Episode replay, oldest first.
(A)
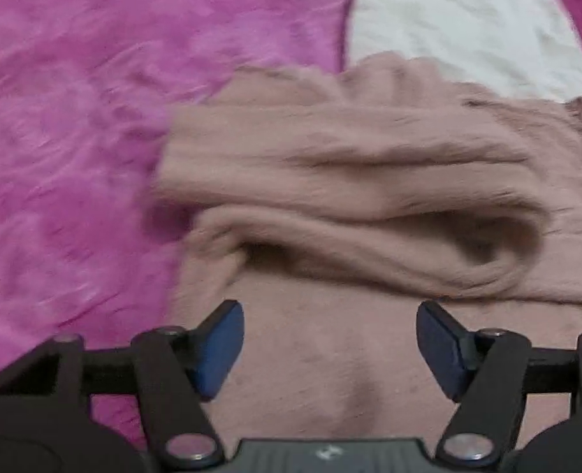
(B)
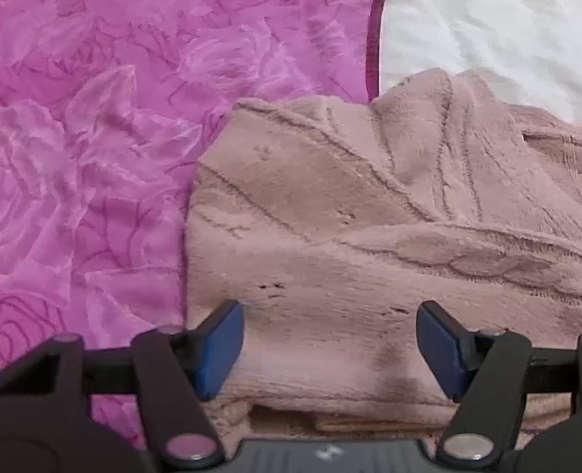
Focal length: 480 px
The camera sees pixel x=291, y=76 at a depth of 27.5 cm.
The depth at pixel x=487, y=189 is 23.7 cm.
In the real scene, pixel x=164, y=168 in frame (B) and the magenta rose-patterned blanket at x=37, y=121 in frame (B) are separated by 8.6 cm, point to point.
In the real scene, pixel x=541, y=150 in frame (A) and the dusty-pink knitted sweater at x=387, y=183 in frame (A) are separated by 17.7 cm, point to point.
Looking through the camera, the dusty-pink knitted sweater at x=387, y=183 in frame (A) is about 22.5 cm away.
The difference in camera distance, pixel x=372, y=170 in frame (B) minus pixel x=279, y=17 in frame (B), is -8.6 cm.
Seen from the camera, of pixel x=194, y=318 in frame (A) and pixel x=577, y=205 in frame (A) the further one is pixel x=577, y=205 in frame (A).
